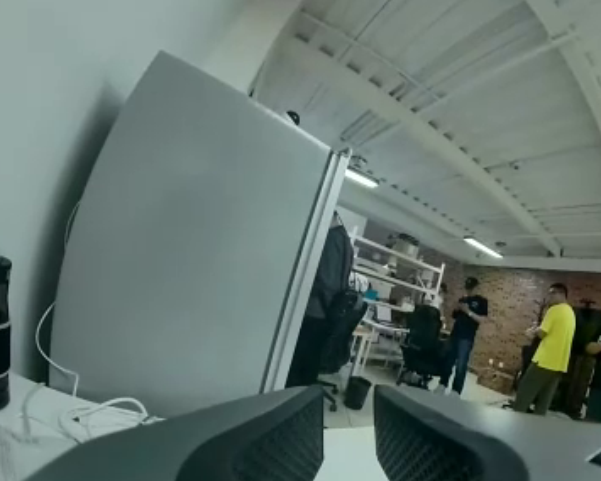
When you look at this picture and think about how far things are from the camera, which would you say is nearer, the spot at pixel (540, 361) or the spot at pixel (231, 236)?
the spot at pixel (231, 236)
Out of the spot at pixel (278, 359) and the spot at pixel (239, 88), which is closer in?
the spot at pixel (278, 359)
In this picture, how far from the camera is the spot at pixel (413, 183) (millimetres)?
3631 mm
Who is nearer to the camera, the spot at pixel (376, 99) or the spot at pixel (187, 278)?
the spot at pixel (187, 278)
